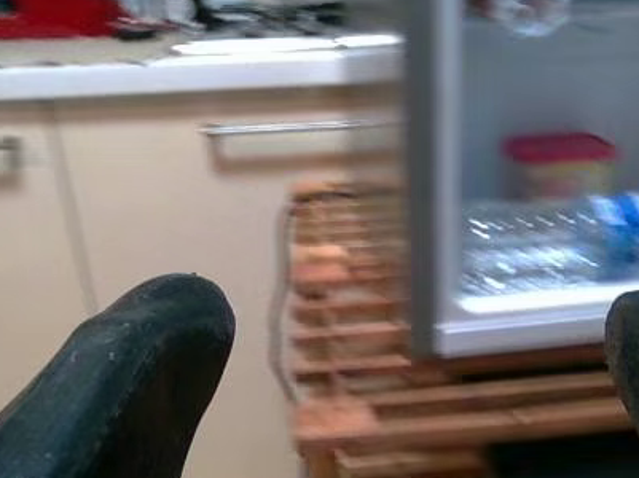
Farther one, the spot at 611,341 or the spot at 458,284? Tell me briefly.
It's the spot at 458,284.
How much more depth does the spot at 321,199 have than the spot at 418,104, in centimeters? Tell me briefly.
About 43.8 centimetres.
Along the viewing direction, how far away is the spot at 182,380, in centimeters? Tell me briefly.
About 8.2 centimetres from the camera.
